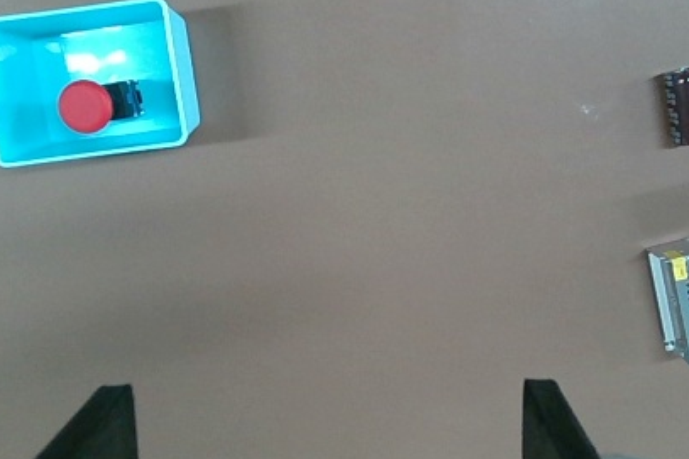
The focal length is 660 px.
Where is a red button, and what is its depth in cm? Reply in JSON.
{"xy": [85, 104], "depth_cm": 46.7}
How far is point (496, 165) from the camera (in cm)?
55.7
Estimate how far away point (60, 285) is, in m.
0.565
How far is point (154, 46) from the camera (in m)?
0.541
